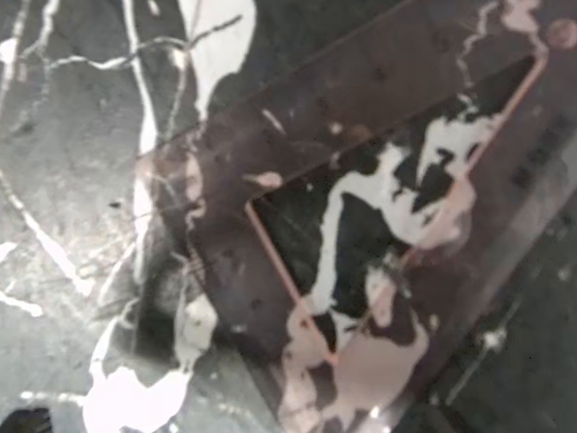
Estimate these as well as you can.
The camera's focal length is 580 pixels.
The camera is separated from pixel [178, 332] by 115 mm.
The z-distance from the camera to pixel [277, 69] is 95 mm.
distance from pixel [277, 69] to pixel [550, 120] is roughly 43 mm
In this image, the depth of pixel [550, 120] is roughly 92 mm.
